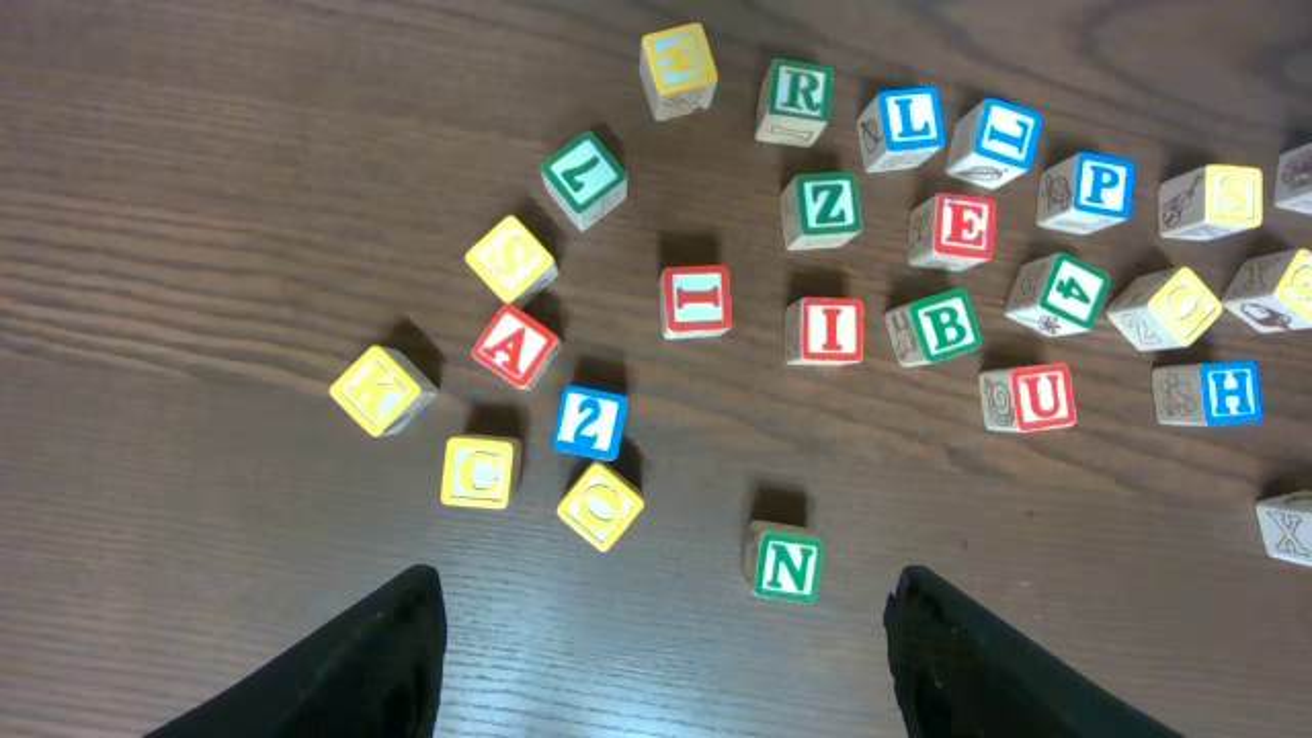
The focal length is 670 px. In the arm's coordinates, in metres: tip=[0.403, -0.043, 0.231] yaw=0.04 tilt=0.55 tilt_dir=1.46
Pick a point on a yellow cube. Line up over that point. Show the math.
Yellow cube: at (599, 509)
Where the gripper would land: (616, 482)
Gap right in the picture ≈ -0.008 m
Gap up in the picture ≈ -0.013 m
Picture right, in the arm's axes = (cos(yaw), sin(yaw)) = (cos(0.04), sin(0.04)) = (0.999, 0.040)
Picture up, in the arm's axes = (-sin(yaw), cos(yaw)) = (-0.040, 0.999)
Move = gap right × picture right + gap up × picture up = -0.008 × (0.999, 0.040) + (-0.013) × (-0.040, 0.999) = (-0.007, -0.013) m
Goal = tip + move = (0.403, -0.043) + (-0.007, -0.013) = (0.396, -0.056) m
Distance to move = √((-0.007)² + (-0.013)²) = 0.015 m
Lined up already (within 0.02 m)? 0.015 < 0.02, so yes
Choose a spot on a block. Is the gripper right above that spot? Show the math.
Block: at (384, 390)
Where the gripper would land: (616, 482)
Gap right in the picture ≈ -0.104 m
Gap up in the picture ≈ 0.039 m
Picture right, in the arm's axes = (cos(yaw), sin(yaw)) = (cos(0.04), sin(0.04)) = (0.999, 0.040)
Picture up, in the arm's axes = (-sin(yaw), cos(yaw)) = (-0.040, 0.999)
Move = gap right × picture right + gap up × picture up = -0.104 × (0.999, 0.040) + 0.039 × (-0.040, 0.999) = (-0.105, 0.035) m
Goal = tip + move = (0.403, -0.043) + (-0.105, 0.035) = (0.298, -0.008) m
Distance to move = √((-0.105)² + 0.035²) = 0.111 m
Lined up (within 0.02 m)? 0.111 ≥ 0.02, so no
